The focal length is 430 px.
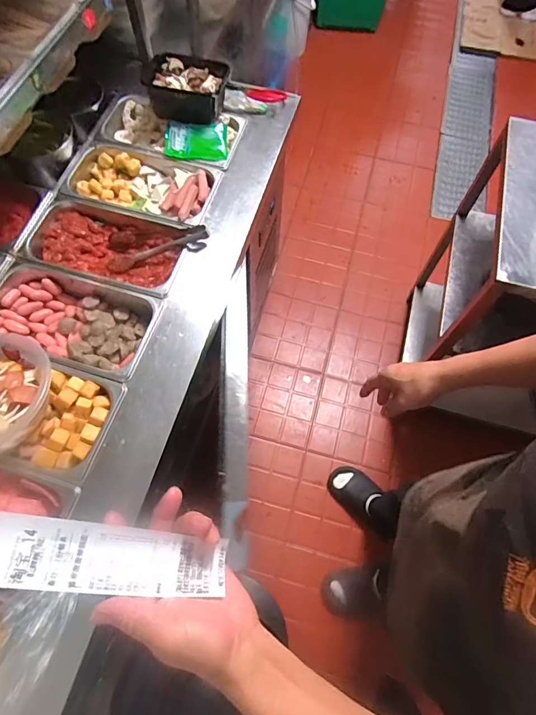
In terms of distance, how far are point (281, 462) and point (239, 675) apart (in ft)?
3.686

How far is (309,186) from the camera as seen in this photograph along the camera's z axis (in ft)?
6.447

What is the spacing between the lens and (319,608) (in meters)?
1.265

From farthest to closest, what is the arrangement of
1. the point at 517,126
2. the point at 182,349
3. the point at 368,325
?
the point at 368,325, the point at 517,126, the point at 182,349

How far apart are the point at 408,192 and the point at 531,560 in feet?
6.758

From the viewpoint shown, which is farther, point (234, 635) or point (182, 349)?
point (182, 349)

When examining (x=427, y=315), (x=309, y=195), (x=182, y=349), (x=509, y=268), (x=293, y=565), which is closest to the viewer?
(x=182, y=349)

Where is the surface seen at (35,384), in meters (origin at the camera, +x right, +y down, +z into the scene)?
(-0.386, 0.044, 0.706)

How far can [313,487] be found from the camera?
142.1 cm

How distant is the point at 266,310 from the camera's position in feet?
5.603

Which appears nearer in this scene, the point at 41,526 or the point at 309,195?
the point at 41,526

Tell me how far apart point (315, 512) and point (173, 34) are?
1.432 m

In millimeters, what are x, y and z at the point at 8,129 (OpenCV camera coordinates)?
(-437, -384, 717)

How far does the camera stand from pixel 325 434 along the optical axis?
1.504 metres

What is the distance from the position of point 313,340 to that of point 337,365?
0.457ft

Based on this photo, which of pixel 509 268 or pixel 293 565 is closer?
pixel 509 268

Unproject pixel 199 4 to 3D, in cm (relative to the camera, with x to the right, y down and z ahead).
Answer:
(-17.6, -91.0, 109.4)

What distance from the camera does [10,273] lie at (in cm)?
82.0

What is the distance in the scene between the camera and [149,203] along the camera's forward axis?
94.1 cm

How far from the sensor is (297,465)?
1.451m

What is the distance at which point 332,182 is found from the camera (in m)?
2.040

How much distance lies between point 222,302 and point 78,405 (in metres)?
0.353

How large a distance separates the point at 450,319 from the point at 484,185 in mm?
415
